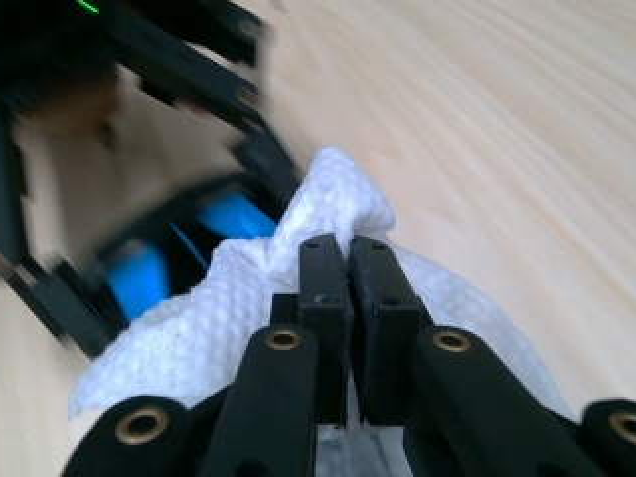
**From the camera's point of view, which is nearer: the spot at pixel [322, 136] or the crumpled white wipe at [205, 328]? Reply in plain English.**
Looks like the crumpled white wipe at [205, 328].

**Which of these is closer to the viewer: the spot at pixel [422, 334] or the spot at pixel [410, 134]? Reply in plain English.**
The spot at pixel [422, 334] is closer.

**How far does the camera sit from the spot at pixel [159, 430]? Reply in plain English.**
Estimated at 52 mm.

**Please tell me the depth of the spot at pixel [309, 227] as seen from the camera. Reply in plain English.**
It's about 92 mm away.

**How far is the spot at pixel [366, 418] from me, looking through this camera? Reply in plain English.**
Somewhere near 73 mm.

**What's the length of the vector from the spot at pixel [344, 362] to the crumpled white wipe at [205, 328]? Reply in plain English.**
They're about 26 mm apart.

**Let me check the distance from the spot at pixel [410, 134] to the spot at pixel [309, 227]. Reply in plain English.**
Roughly 120 mm.

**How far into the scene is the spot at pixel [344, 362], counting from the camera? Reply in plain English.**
71 mm or so.

